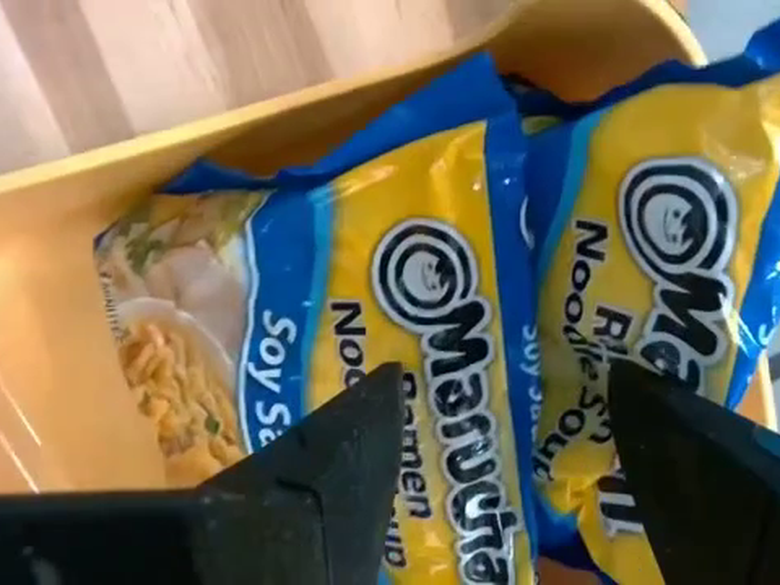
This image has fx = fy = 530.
Q: How far apart sideways are the gripper tips and the tan plastic bin at x=34, y=374, and in what direction? (in centimetres) Round it. Digits only. Positive means right.
A: -14
Q: Ignoring left-right and up-down, how far ahead of the fingers along the gripper's pointing direction is the tan plastic bin at x=34, y=374? (in centimetres) Round it. Digits only.
A: 4
